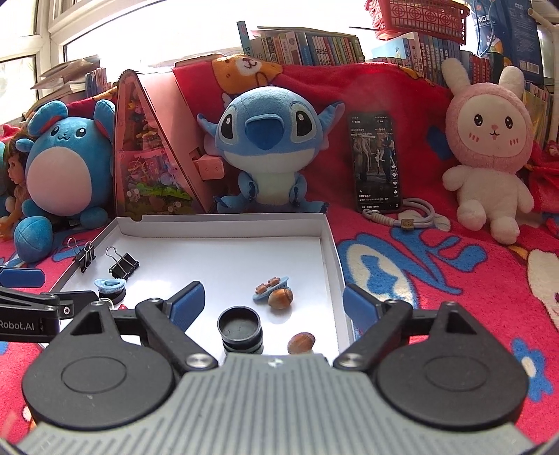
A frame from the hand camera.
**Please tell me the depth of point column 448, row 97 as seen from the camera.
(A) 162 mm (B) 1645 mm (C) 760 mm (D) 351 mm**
(D)

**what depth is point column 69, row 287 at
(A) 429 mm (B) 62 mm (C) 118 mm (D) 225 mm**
(D)

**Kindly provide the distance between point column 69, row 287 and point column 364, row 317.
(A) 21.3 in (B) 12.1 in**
(B)

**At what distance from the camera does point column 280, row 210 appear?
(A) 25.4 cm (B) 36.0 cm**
(B)

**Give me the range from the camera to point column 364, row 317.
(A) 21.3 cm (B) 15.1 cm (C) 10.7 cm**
(C)

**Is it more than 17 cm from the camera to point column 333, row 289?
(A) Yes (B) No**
(A)

